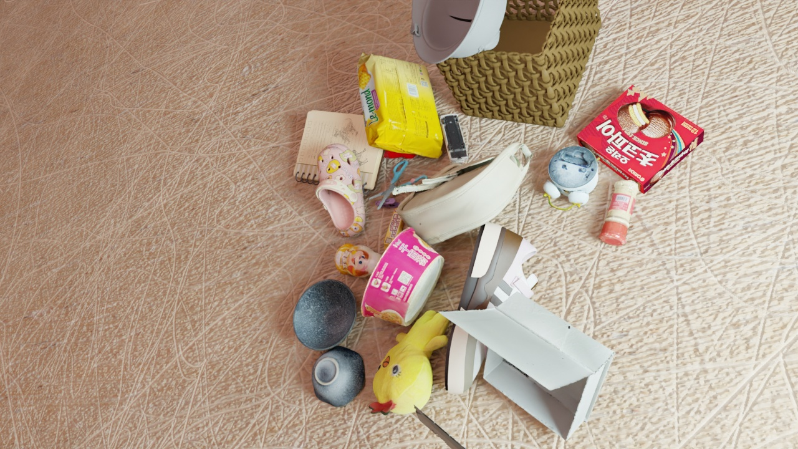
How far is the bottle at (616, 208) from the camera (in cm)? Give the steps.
Edges: (627, 179), (610, 244)
Real span: about 11.2 cm
Span in pixels = sqrt((627 - 610)^2 + (244 - 179)^2) = 67 px
Focal length: about 570 px
Distance from the camera = focal length * real span / span in pixels = 570 * 11.2 / 67 = 95.3 cm
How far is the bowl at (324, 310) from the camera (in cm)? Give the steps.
Edges: (324, 280), (324, 350)
Real span: about 13.5 cm
Span in pixels = 350 - 280 = 70 px
Distance from the camera = focal length * real span / span in pixels = 570 * 13.5 / 70 = 109.9 cm
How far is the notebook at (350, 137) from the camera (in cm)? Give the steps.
Edges: (298, 152), (383, 152)
Real span: about 18.5 cm
Span in pixels = 383 - 298 = 85 px
Distance from the camera = focal length * real span / span in pixels = 570 * 18.5 / 85 = 124.1 cm
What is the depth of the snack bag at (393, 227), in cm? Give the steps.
Edges: (398, 213), (384, 249)
Real span: about 7.5 cm
Span in pixels = sqrt((398 - 384)^2 + (249 - 213)^2) = 39 px
Distance from the camera = focal length * real span / span in pixels = 570 * 7.5 / 39 = 109.6 cm
